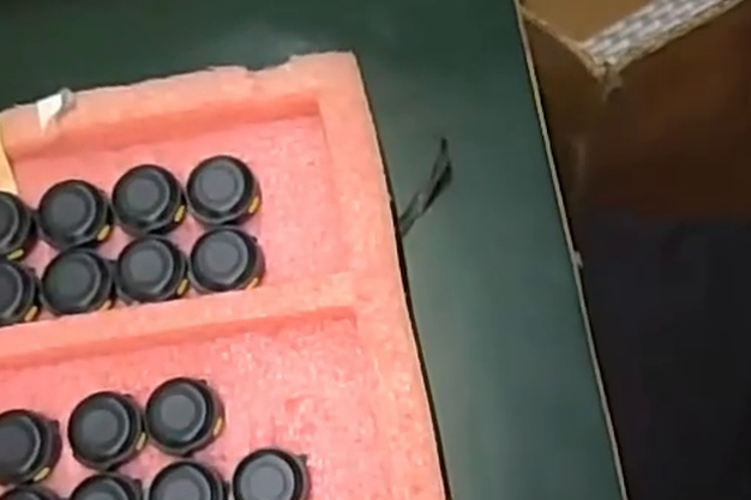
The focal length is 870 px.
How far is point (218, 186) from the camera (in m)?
0.365
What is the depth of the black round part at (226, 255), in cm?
36.3
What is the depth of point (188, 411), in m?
0.343
